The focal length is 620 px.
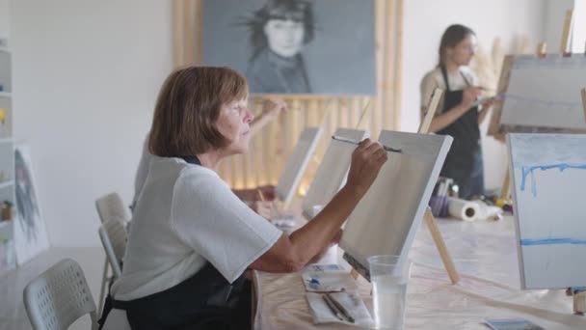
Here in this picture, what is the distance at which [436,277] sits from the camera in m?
1.64

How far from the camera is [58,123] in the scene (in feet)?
15.5

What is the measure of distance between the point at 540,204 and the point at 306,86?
3.38 m

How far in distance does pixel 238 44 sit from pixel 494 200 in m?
2.44

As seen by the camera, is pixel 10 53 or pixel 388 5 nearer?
pixel 10 53

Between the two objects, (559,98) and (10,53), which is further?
(10,53)

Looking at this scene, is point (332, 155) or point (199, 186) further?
point (332, 155)

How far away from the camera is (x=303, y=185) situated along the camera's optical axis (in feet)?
16.2

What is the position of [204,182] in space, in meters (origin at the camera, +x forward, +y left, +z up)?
(1.28, 0.18, -0.04)

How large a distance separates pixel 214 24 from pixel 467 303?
11.9ft

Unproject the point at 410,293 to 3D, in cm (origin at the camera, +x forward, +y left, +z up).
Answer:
(149, -28, -31)

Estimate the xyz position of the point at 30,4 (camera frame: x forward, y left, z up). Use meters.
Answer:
(4.61, 1.94, 1.18)

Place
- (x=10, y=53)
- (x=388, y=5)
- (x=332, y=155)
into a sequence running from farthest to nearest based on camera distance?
(x=388, y=5) > (x=10, y=53) > (x=332, y=155)

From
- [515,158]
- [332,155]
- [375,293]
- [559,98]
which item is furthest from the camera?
[559,98]

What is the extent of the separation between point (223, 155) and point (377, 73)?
3.64 meters

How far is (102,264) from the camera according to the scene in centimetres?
427

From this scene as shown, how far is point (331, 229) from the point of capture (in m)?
1.35

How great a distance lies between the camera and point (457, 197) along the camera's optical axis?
2.77m

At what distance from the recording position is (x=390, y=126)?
503 cm

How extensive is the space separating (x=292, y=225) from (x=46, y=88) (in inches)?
122

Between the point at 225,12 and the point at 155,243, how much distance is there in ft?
11.6

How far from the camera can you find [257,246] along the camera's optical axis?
49.4 inches

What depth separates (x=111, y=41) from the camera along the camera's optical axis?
471 centimetres
